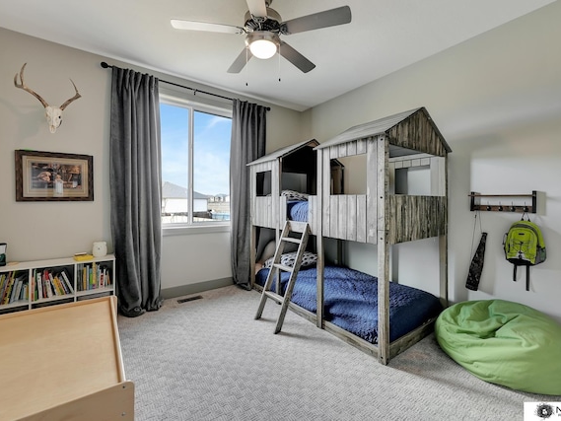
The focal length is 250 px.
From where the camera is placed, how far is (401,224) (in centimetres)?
211

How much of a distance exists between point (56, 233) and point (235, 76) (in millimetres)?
2672

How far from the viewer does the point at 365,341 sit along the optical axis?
216 cm

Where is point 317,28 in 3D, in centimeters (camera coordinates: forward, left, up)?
(176, -26, 126)

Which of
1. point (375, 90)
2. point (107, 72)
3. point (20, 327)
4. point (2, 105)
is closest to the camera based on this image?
point (20, 327)

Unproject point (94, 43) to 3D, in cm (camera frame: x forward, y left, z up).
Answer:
(259, 190, 169)

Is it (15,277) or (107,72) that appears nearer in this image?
(15,277)

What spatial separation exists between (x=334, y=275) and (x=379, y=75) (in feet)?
8.59

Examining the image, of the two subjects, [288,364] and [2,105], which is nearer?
[288,364]

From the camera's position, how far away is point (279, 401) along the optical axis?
161cm

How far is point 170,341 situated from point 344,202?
6.64 feet

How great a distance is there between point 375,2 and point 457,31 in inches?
38.0

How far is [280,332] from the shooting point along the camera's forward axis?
96.9 inches

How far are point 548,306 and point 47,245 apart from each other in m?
4.60

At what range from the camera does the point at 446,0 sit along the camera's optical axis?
78.8 inches

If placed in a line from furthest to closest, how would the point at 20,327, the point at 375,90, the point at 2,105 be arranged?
the point at 375,90
the point at 2,105
the point at 20,327

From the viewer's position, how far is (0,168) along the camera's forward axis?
7.76 ft

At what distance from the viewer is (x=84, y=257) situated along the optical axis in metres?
2.60

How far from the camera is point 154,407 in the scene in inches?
61.5

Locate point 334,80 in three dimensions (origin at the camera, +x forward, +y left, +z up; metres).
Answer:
(3.34, -0.71, 1.71)

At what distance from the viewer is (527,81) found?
2.18 metres

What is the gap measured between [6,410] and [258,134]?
3.61m

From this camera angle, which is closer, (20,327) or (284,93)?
(20,327)
